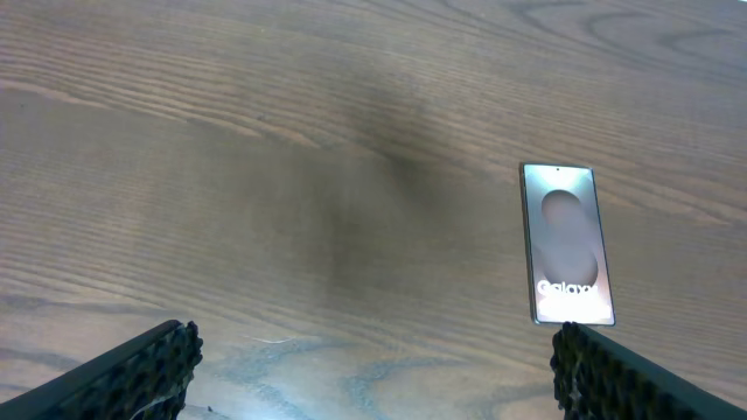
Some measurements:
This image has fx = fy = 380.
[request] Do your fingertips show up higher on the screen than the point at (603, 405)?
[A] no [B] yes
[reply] [B]
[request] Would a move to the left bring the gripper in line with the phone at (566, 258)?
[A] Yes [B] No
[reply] [B]
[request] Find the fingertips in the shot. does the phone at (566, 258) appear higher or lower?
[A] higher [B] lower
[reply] [A]
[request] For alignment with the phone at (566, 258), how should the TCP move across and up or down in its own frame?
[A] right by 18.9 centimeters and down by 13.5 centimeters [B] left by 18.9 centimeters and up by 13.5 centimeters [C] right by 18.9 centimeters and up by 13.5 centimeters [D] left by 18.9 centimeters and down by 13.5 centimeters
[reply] [A]
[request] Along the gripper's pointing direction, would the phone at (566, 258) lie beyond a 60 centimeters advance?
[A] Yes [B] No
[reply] [B]
